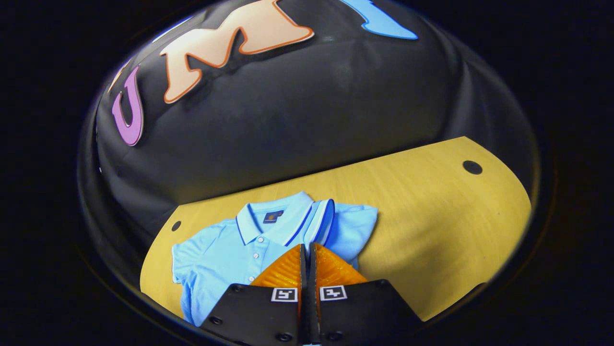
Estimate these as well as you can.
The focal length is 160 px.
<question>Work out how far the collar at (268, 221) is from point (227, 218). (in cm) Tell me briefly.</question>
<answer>I get 13.4 cm.</answer>
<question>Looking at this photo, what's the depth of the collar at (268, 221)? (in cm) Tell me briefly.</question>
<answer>Depth: 28.9 cm.</answer>
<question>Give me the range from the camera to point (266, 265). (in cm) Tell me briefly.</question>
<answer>The depth is 18.9 cm.</answer>
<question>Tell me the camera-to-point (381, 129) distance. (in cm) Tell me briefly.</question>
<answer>I'd estimate 31.9 cm.</answer>
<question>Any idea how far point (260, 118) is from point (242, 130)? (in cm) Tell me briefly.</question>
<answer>~5.2 cm</answer>
